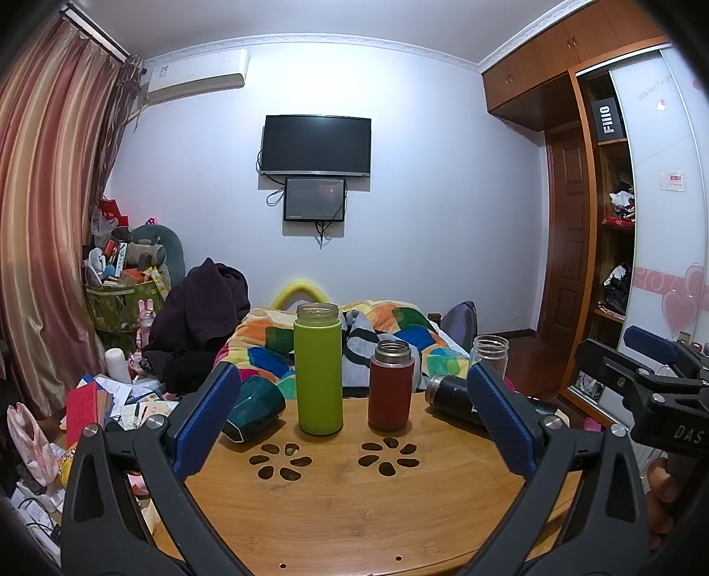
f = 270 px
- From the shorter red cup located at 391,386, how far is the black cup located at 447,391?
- 9.9 centimetres
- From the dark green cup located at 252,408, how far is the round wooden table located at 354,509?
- 18.0 centimetres
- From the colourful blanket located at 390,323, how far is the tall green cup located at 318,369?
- 74.8 centimetres
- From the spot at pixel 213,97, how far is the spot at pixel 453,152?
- 190.9 centimetres
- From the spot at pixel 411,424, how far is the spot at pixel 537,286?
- 250.2 centimetres
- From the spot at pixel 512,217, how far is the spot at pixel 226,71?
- 256.2 centimetres
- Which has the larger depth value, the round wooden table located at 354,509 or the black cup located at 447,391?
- the black cup
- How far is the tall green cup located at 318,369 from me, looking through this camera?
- 32.7 centimetres
